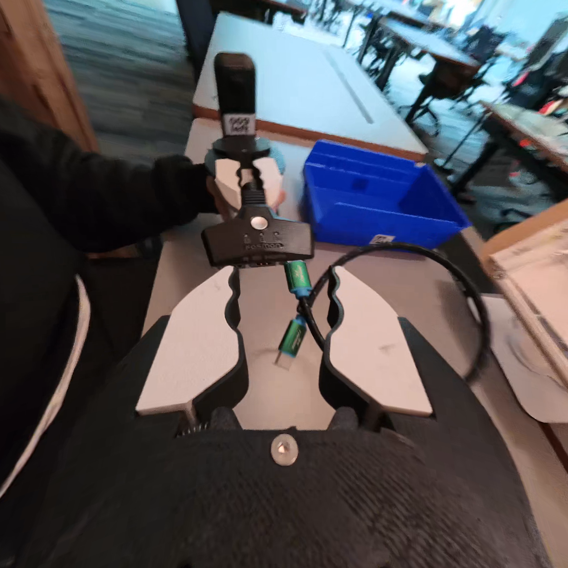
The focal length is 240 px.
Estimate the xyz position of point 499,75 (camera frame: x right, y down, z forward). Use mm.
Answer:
(3616, -3492, 3998)

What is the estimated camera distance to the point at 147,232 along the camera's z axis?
368mm

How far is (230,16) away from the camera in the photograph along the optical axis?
1284mm

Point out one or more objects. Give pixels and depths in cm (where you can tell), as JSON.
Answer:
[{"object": "blue bin", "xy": [384, 209]}, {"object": "switch", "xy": [258, 243], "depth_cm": 20.0}]

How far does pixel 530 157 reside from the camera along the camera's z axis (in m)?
1.489

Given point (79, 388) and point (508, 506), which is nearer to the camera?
point (508, 506)

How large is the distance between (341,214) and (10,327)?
1.438 ft

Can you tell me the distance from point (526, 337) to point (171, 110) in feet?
8.788

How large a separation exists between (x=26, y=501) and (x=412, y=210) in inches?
30.95

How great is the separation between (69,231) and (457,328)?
0.649 meters

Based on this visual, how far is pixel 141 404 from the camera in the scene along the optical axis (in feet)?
0.203

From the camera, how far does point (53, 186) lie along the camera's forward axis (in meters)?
0.302

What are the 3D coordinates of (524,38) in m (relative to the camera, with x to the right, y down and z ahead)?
(4.002, -4.085, 3.957)

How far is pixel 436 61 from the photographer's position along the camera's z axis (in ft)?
8.008

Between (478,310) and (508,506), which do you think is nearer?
(508,506)

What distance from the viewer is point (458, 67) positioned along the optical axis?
2.632 meters

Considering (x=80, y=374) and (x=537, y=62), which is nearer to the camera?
(x=80, y=374)

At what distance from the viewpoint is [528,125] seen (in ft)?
5.101
